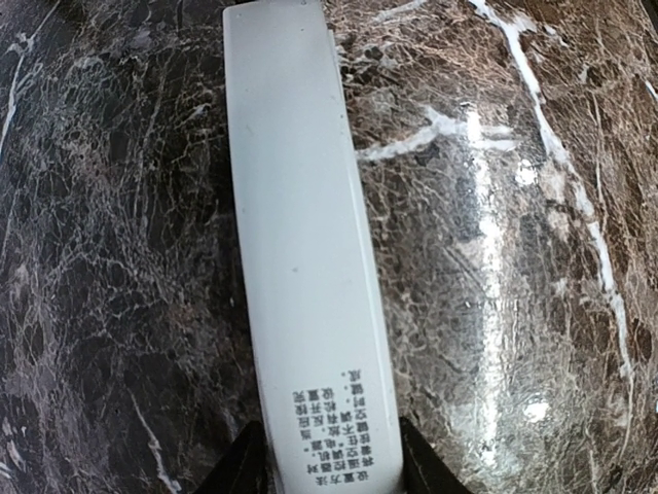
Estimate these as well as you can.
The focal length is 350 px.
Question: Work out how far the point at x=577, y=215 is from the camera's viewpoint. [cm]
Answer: Looks like 9.5 centimeters.

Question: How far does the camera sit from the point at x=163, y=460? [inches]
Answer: Roughly 3.9 inches.

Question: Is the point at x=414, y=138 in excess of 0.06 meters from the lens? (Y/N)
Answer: Y

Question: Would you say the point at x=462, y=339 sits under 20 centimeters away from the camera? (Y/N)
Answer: Y

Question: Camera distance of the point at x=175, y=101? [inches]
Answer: 4.3 inches.

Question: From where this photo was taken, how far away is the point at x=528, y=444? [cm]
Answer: 9.0 centimeters.

